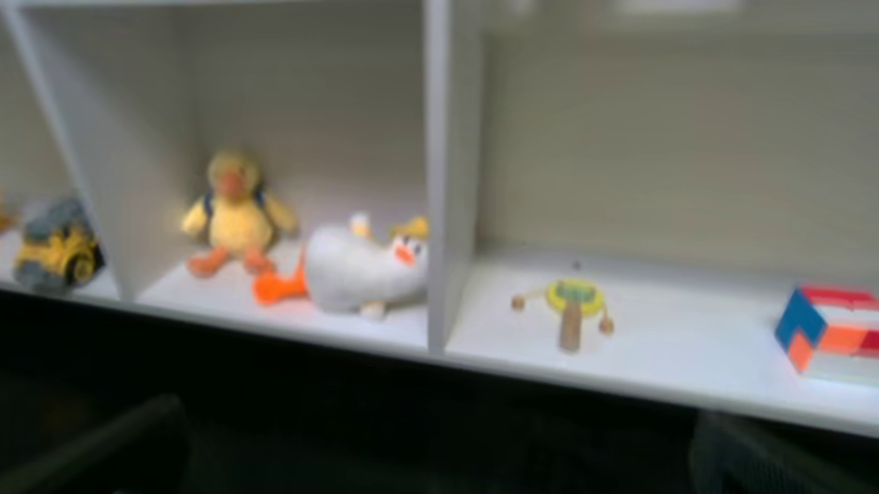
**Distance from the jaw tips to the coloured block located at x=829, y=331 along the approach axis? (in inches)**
8.0in

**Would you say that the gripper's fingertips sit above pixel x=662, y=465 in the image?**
yes

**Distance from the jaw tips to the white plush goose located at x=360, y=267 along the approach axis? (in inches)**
11.1in

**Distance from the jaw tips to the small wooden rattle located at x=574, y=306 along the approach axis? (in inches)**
11.3in

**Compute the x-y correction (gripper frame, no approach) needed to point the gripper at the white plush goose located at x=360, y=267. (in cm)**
5.1cm left, then 12.2cm down

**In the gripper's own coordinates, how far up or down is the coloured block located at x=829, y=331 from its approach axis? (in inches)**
5.0in down

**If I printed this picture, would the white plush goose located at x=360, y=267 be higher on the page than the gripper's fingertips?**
yes

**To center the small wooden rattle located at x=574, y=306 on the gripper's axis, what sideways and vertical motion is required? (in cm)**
13.9cm right, then 16.2cm down

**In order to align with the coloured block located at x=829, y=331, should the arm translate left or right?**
right

